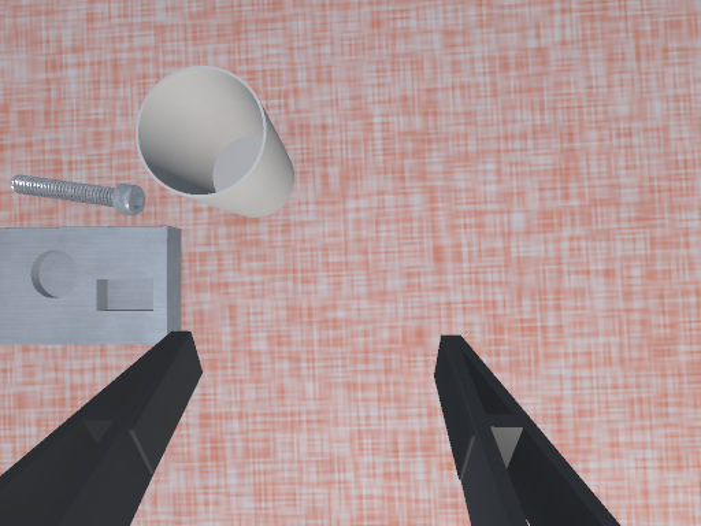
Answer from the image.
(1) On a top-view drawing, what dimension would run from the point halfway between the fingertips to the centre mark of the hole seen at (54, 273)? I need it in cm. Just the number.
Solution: 17
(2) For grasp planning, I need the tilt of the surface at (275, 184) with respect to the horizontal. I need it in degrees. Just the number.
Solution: 88
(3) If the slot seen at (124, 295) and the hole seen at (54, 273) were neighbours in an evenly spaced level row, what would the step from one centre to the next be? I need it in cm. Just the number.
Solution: 4
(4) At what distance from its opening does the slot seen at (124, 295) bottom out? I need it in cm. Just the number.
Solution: 1
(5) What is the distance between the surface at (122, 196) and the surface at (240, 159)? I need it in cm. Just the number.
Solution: 7
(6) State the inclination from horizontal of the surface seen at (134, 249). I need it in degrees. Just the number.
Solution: 0
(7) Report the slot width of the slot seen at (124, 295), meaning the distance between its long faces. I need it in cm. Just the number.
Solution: 2
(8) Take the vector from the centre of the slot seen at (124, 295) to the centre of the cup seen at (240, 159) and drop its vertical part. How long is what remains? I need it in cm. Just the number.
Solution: 10
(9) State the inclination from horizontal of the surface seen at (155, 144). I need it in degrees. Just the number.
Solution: 89
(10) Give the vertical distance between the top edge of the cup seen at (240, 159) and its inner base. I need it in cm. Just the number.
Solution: 7
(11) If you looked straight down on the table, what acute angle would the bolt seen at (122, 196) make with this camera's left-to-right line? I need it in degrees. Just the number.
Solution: 8
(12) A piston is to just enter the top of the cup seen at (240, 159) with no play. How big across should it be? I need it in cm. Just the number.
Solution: 5
